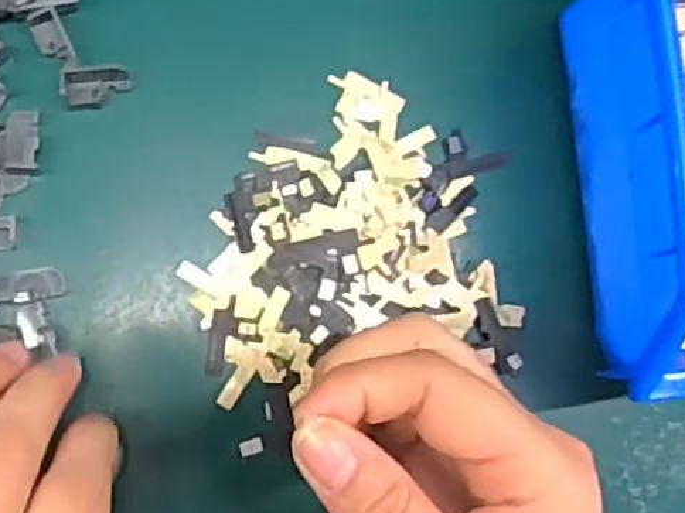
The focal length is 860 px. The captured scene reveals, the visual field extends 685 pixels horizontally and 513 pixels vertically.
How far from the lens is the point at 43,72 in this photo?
0.275 m

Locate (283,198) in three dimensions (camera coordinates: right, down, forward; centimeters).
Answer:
(-2.0, -1.9, 28.1)

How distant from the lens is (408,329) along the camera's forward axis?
0.231 m

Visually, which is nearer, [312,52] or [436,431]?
[436,431]

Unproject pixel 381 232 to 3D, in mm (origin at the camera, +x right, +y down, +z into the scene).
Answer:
(11, -8, 285)

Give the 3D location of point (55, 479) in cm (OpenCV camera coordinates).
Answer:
(-7.4, 5.8, 21.1)

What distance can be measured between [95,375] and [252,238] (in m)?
0.067

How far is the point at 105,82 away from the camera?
271 mm

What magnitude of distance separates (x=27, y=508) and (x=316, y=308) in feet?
0.360

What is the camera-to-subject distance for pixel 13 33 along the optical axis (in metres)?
0.271

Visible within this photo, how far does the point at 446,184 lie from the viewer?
11.70 inches

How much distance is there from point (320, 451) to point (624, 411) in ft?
0.480

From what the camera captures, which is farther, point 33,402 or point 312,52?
point 312,52

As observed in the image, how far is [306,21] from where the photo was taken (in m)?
0.308

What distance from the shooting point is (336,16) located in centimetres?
30.8

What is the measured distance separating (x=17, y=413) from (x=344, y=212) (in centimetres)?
12.3

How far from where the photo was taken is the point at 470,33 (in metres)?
0.310

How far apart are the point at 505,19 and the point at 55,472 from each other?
21.4cm

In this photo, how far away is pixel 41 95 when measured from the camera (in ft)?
0.901

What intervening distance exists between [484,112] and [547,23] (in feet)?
0.124
